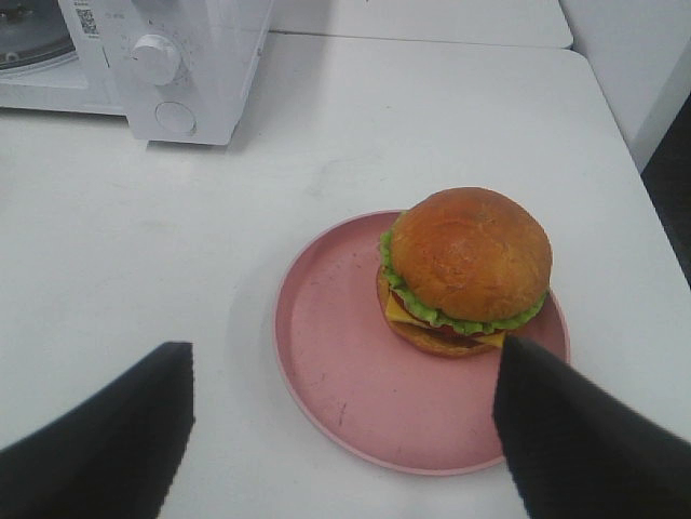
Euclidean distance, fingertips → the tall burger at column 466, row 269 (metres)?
0.223
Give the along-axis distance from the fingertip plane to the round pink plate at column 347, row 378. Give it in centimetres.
21.5
